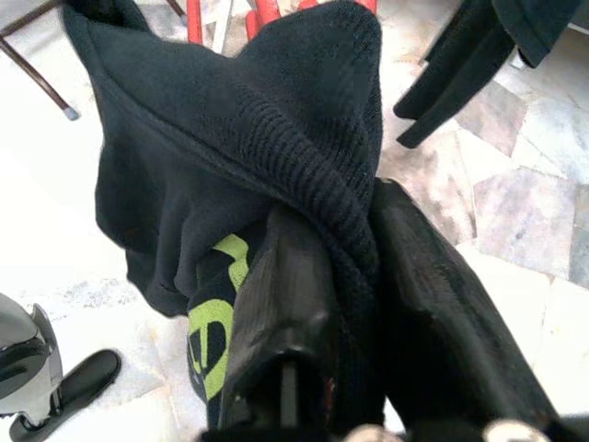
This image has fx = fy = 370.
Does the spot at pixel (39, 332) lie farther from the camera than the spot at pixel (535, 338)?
Nope
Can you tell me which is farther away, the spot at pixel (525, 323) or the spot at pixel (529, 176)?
The spot at pixel (529, 176)
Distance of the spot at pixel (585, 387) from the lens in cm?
About 79.1 cm
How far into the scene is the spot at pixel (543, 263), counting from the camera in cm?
About 89.9 cm
